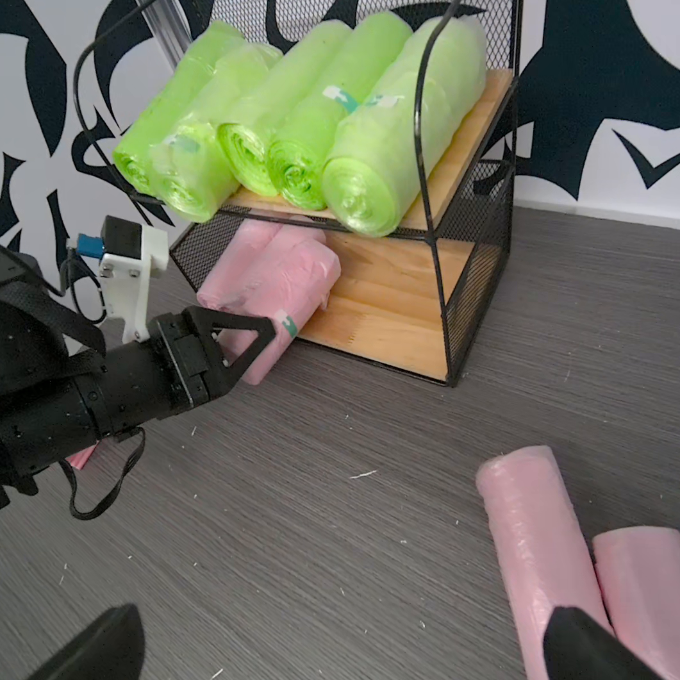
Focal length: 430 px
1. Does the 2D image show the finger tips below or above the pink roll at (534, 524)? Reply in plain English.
The finger tips appear below the pink roll at (534, 524) in the 2D image.
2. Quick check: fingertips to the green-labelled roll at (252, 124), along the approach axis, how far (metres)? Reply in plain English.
The approach-axis offset between the TCP and the green-labelled roll at (252, 124) is 0.250 m.
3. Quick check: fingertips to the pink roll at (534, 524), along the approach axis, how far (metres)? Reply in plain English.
The approach-axis offset between the TCP and the pink roll at (534, 524) is 0.141 m.
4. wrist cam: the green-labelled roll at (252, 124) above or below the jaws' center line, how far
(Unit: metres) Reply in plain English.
The up/down offset of the green-labelled roll at (252, 124) from the tool axis, in the tool frame, is 0.103 m up.
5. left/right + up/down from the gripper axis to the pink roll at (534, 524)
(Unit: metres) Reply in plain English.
The in-plane displacement from the gripper axis to the pink roll at (534, 524) amounts to 0.112 m right and 0.105 m down.
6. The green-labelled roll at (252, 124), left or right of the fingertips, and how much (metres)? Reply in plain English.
To be in line with the green-labelled roll at (252, 124), the fingertips should slide 0.065 m left.
